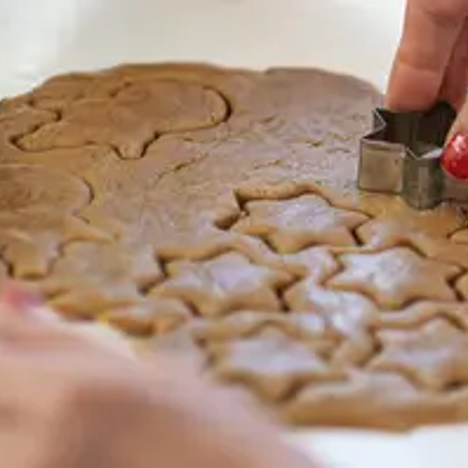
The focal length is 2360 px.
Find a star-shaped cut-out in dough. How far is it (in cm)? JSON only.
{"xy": [224, 285], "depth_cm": 102.2}
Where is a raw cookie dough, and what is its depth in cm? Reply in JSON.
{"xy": [273, 243], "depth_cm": 107.0}
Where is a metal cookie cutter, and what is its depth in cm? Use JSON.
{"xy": [417, 161], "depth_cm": 111.2}
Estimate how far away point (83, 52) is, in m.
1.253
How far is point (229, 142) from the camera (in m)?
1.173
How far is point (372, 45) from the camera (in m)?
1.288
